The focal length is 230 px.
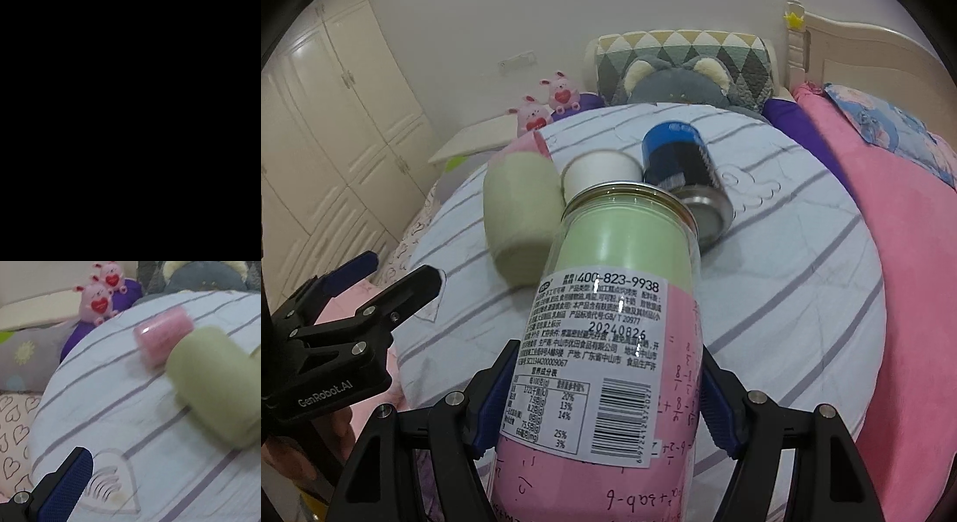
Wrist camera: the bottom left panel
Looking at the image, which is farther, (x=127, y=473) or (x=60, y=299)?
(x=60, y=299)

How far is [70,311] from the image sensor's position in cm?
106.0

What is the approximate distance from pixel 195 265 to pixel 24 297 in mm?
1214

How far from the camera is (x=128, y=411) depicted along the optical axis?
0.806 ft

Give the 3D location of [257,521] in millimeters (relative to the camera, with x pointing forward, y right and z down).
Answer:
(138, 93, 106)

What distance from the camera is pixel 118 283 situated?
83.6 cm

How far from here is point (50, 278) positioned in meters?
1.276

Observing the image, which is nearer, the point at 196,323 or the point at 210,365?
the point at 210,365

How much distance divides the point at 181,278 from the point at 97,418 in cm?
77.6

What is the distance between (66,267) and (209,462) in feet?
4.533

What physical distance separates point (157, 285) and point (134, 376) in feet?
2.526

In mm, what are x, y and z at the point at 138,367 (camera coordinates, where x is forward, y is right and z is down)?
(293, 11, -31)

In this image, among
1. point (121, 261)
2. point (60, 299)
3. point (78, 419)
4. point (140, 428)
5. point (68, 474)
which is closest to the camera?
point (68, 474)

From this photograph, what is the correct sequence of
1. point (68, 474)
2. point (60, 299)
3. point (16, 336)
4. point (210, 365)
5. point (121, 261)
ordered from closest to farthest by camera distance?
1. point (68, 474)
2. point (210, 365)
3. point (16, 336)
4. point (121, 261)
5. point (60, 299)

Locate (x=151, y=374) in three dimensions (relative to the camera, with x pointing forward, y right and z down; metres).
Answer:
(0.280, 0.026, -0.021)

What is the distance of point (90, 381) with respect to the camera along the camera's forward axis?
0.954ft

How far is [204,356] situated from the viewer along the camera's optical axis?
7.40 inches

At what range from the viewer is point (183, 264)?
0.810m

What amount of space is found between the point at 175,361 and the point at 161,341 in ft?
0.199

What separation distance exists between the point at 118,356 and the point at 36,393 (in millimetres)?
756

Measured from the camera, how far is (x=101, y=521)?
0.551 ft

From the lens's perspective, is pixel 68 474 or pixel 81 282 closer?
pixel 68 474

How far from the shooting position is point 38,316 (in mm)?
1129
